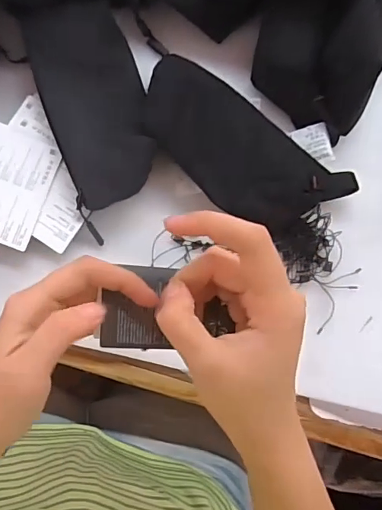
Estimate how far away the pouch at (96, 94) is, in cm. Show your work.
Edges: (62, 6), (129, 198)
Physical span ≈ 18.4 cm
Apparent span = √((129 − 62)² + (198 − 6)²) = 203 px
Focal length ≈ 460 px
Depth = focal length × physical span / apparent span = 460 × 18.4 / 203 = 41.7 cm
